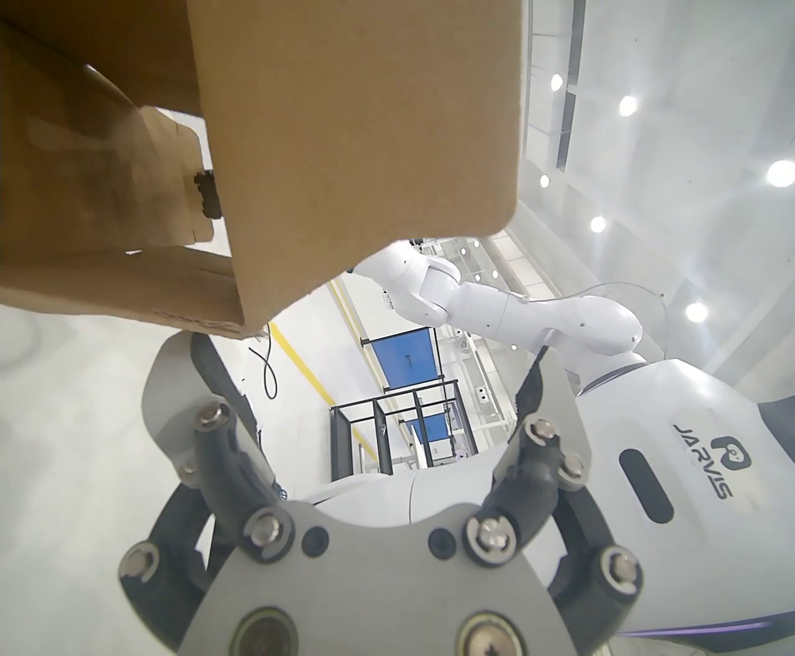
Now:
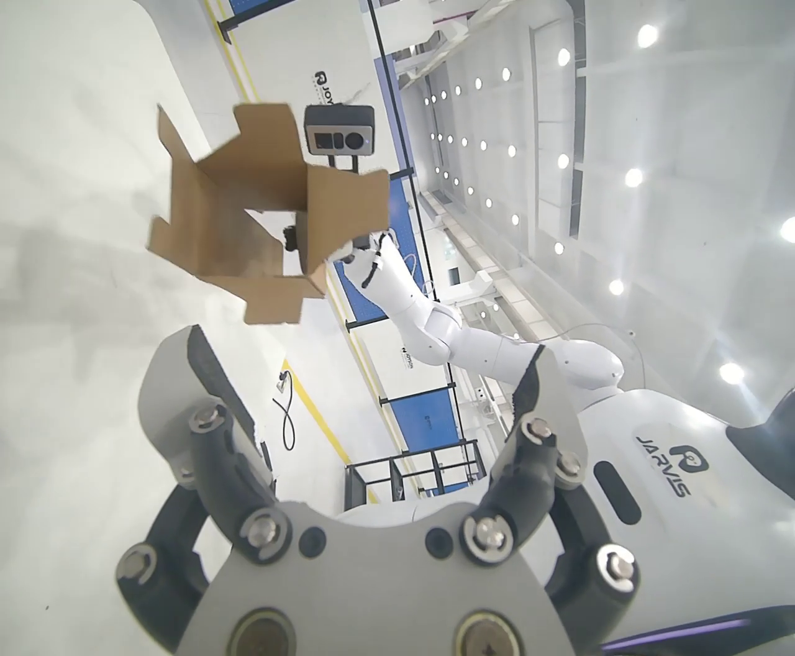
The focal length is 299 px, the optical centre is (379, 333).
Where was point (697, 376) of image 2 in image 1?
[665, 315]
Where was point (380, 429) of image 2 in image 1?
[362, 369]
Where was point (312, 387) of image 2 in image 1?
[292, 335]
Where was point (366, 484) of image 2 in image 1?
[351, 423]
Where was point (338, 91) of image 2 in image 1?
out of view
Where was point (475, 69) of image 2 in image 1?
out of view
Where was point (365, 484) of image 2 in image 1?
[349, 423]
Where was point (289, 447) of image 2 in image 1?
[272, 396]
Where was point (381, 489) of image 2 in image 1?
[365, 427]
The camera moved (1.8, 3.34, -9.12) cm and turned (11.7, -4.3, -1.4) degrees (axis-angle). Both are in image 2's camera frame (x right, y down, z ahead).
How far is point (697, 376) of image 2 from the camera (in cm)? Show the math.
Match in image 1: (665, 315)
Lens distortion: too large to triangulate
Depth ≈ 313.2 cm
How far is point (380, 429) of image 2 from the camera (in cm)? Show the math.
Match in image 1: (362, 369)
Lens distortion: small
Without the rotation = (362, 369) rotated by (-11.7, 4.3, 1.4) degrees = (383, 433)
Parallax in y = 433 − 429 = 4 px, too small to triangulate
Depth ≈ 409.3 cm
